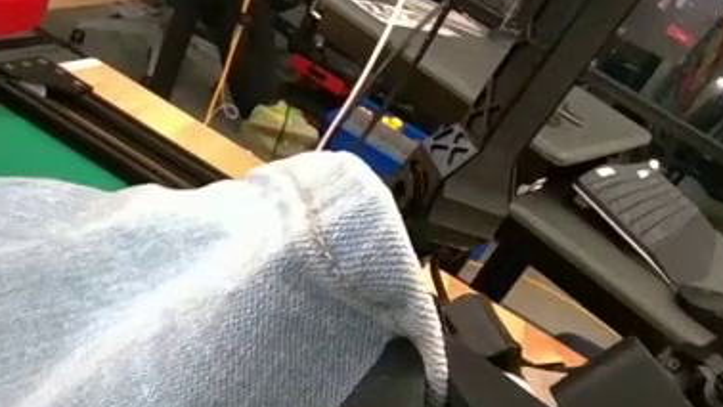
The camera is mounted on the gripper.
Work out how far the point at <653, 297> is from the camera's viewpoint.
(A) 0.325 metres
(B) 0.148 metres
(C) 0.712 metres
=> C
Work out how far the point at <350, 302> is from the camera's viewpoint.
(A) 0.175 metres
(B) 0.107 metres
(C) 0.065 metres
=> B
Work out how far the point at <624, 356> is from the camera's viewpoint.
(A) 0.125 metres
(B) 0.191 metres
(C) 0.081 metres
=> B
Work out how far the point at <314, 276> is from the camera's viewpoint.
(A) 0.108 metres
(B) 0.071 metres
=> A
Work out how far the point at <528, 325> is from the camera's viewpoint.
(A) 0.633 metres
(B) 0.312 metres
=> A
Work out how far the point at <530, 182> is from the camera's viewpoint.
(A) 0.774 metres
(B) 0.502 metres
=> A
The point at <530, 182> and the point at <624, 356>: distance?
(A) 1.305 metres
(B) 0.600 metres
(C) 2.838 metres
=> B
Less than 2.2 metres between the lens and the point at <607, 153>?
(A) No
(B) Yes
=> B
